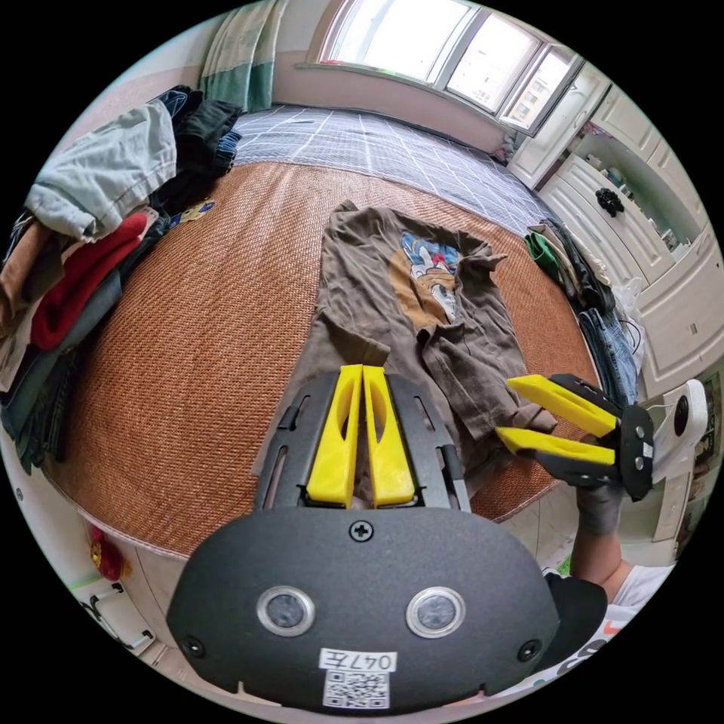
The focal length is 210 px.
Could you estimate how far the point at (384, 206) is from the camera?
110.9 centimetres or so.
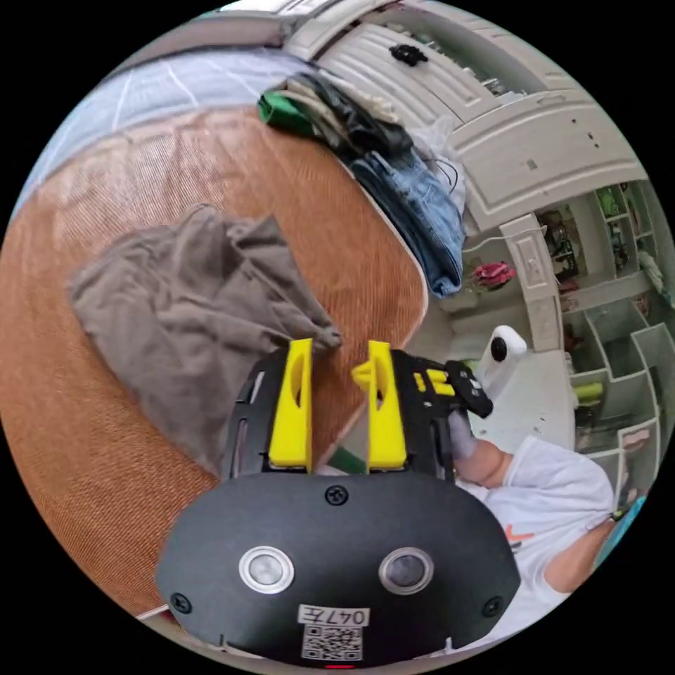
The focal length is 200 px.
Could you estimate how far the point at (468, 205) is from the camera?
253.5 centimetres or so.
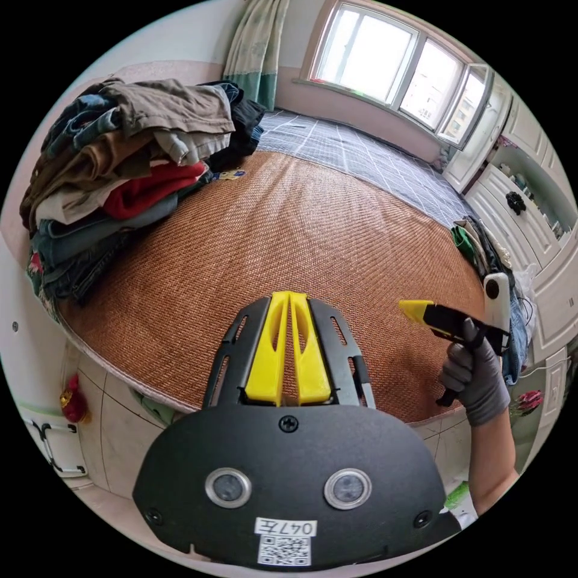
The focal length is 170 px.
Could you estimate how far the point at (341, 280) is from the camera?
84.0 centimetres or so.
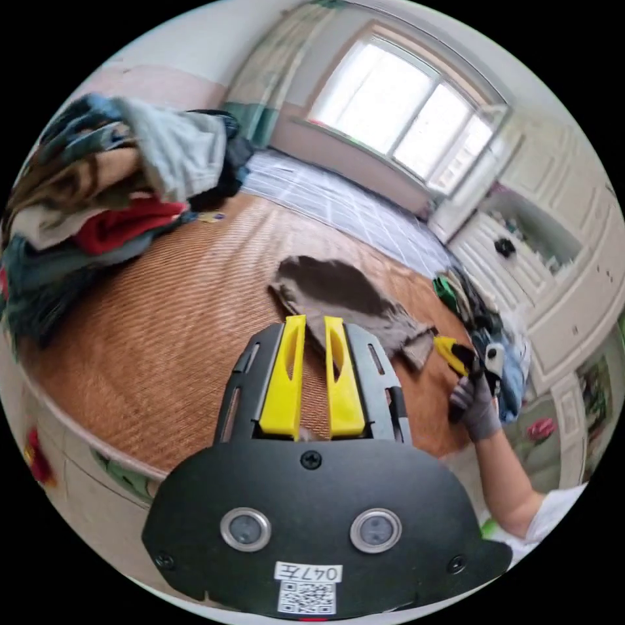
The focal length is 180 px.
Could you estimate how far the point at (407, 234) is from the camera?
373.5 centimetres or so.
